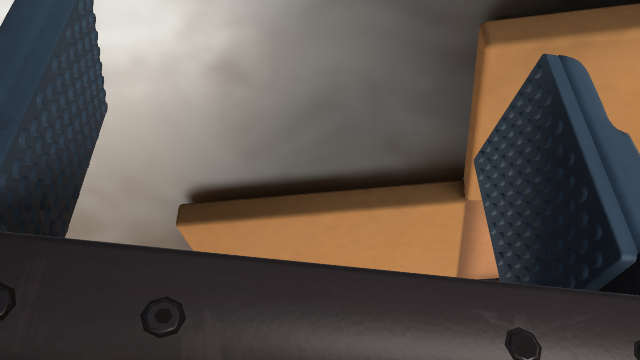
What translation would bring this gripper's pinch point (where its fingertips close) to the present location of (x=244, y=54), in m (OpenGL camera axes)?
(-0.022, 0.017, -0.045)

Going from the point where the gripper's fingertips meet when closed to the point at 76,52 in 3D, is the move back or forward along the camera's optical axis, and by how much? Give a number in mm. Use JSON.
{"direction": "back", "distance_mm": 26}

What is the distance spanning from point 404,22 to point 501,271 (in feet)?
0.258

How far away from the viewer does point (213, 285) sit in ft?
0.214

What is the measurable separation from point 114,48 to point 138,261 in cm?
12.6

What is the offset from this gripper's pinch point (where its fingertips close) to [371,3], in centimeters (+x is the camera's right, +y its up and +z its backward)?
(1.6, 2.8, -3.0)

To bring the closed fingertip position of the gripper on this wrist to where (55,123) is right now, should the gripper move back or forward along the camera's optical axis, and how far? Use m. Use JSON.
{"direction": "back", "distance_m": 0.031}

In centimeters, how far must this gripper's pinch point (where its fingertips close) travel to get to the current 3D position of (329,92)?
6.0

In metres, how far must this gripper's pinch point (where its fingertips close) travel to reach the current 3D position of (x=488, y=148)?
0.048

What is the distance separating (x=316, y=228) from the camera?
234 mm

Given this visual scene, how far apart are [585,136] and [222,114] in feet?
0.412

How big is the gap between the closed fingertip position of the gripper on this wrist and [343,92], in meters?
0.061

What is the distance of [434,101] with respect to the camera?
193 mm

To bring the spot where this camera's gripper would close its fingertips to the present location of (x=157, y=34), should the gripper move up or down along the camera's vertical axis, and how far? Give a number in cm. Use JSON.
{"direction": "up", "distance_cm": 2.1}

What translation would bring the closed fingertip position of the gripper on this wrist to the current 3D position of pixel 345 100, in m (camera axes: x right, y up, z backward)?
(0.010, 0.005, -0.063)

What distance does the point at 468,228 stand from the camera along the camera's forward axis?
258mm

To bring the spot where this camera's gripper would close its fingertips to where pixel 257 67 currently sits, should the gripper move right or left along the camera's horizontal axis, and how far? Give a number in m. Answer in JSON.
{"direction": "left", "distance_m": 0.019}

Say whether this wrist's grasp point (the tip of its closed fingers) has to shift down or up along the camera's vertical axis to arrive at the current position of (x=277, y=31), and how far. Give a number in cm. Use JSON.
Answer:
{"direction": "up", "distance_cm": 2.2}

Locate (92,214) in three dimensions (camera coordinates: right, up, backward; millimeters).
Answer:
(-103, -16, -253)

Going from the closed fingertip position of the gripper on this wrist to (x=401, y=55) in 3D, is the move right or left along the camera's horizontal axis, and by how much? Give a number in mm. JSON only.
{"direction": "right", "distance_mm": 27}
